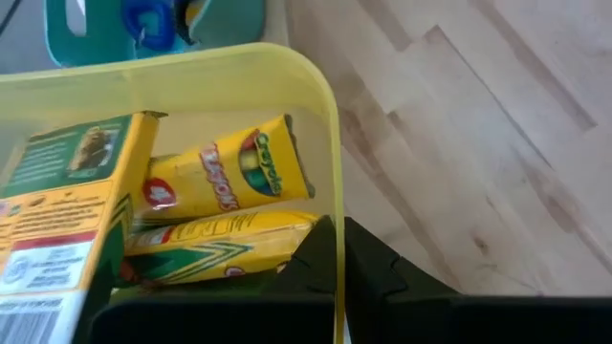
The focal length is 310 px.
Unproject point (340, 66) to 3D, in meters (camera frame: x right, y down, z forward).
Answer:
(0.035, -0.120, 0.340)

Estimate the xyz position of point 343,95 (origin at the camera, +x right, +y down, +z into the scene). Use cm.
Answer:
(3.8, -8.8, 33.9)

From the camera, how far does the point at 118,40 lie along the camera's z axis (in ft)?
0.837

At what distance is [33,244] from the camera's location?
11.1 cm

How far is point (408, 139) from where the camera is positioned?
1.015ft

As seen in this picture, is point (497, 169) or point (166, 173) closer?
point (166, 173)

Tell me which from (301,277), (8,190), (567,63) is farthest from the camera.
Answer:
(567,63)

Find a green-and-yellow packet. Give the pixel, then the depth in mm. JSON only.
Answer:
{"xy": [57, 220], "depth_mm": 114}

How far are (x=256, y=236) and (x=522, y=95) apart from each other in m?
0.272

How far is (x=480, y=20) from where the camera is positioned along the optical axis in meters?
0.281

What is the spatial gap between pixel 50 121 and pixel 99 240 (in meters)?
0.081

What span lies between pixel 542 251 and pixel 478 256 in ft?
0.163

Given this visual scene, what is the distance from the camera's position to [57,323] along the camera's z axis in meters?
0.094

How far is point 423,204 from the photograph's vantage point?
0.998ft

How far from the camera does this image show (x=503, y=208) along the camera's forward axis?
0.275 meters

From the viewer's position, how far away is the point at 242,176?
0.417 ft

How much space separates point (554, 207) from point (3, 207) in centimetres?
35.8

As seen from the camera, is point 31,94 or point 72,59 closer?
point 31,94
